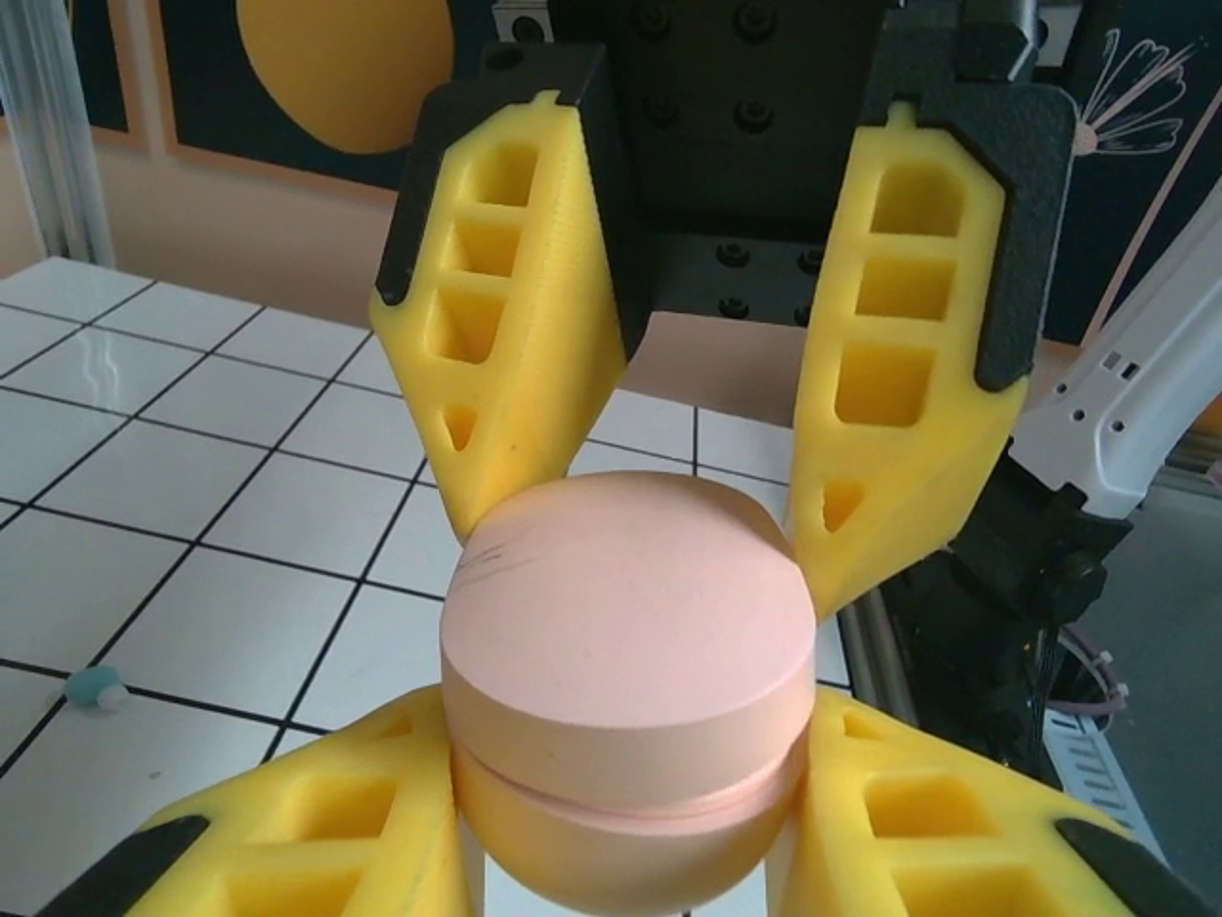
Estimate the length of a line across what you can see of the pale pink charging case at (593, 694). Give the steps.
Physical size ~ 3.5 cm
Edge pixels: (443, 694), (812, 694)
Apparent size = 812 - 443 = 369 px
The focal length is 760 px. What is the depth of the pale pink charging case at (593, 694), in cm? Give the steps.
Distance from the camera = focal length * physical size / apparent size = 760 * 3.5 / 369 = 7.2 cm
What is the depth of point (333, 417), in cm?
56.6
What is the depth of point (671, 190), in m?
0.142
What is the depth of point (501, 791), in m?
0.068
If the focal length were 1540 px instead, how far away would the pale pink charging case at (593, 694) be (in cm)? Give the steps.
Distance from the camera = focal length * physical size / apparent size = 1540 * 3.5 / 369 = 14.6 cm
